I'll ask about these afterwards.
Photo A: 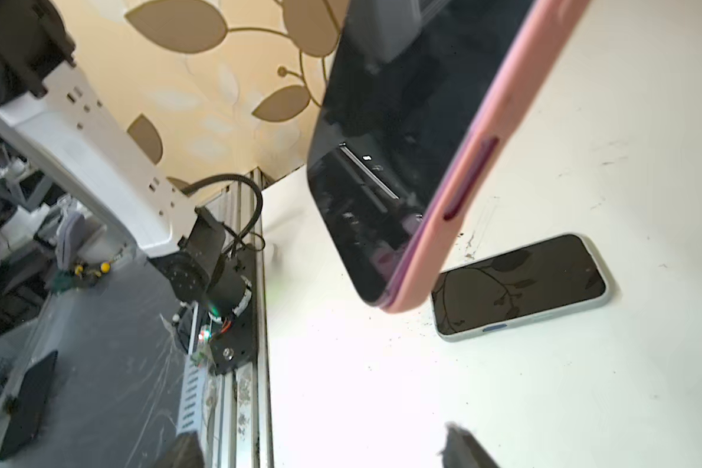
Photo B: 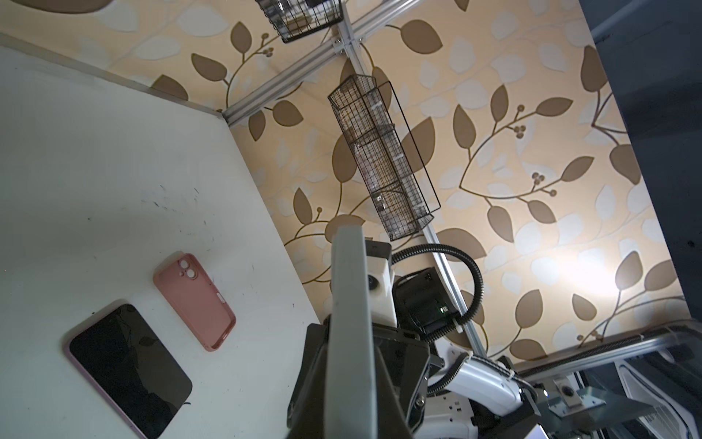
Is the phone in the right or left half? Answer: Left.
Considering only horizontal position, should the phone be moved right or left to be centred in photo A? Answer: Left.
